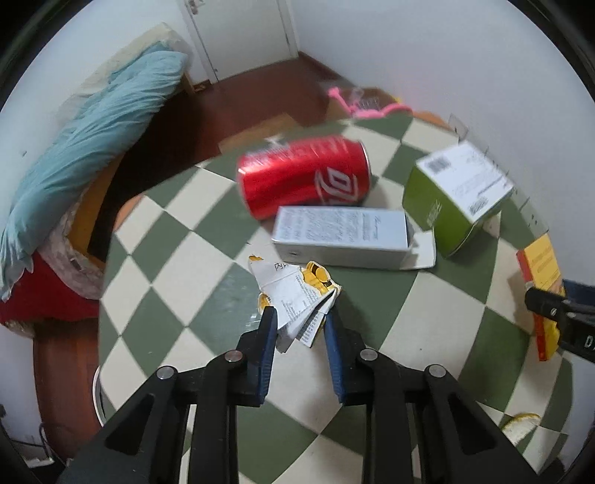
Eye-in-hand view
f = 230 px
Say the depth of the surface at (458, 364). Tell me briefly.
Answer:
5.4 inches or so.
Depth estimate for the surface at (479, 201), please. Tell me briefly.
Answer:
5.3 inches, roughly.
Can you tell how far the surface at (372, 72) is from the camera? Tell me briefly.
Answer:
Approximately 31.2 inches.
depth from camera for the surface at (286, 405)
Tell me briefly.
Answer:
Approximately 5.9 inches.
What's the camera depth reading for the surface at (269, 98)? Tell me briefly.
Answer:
50.0 inches, roughly.
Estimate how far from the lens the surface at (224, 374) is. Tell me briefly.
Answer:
Close to 2.5 inches.
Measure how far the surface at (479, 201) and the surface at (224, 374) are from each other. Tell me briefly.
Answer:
Around 7.8 inches.
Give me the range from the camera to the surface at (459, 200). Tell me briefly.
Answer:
5.4 inches or so.
